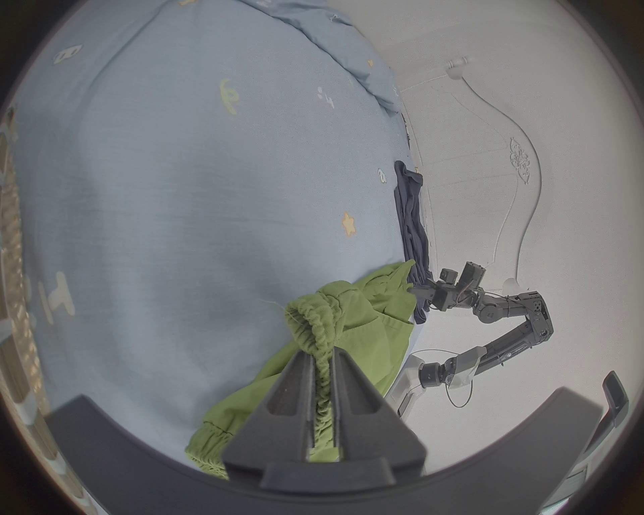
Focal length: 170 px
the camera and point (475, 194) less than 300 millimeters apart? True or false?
false

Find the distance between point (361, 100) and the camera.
37.8 centimeters

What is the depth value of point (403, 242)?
48.3 centimeters

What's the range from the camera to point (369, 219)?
32.4 centimeters

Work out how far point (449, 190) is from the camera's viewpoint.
71.4 centimeters

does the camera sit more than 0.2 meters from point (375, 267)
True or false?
true

